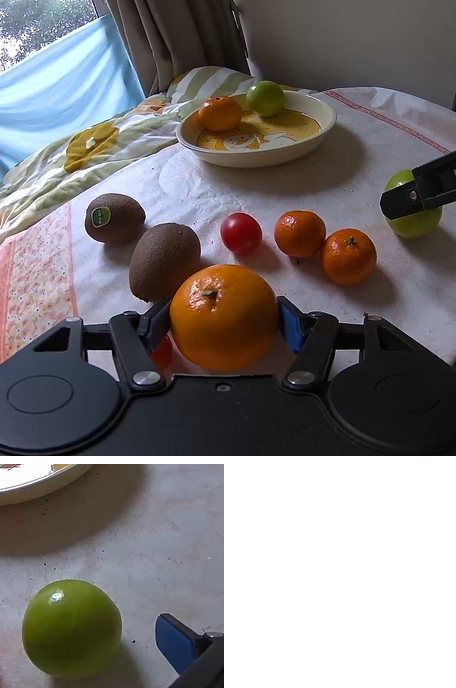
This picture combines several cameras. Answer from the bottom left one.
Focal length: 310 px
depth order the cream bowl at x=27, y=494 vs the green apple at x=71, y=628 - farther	The cream bowl.
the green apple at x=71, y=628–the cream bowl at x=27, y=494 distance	5.7 inches.
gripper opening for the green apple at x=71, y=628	1.6 inches.
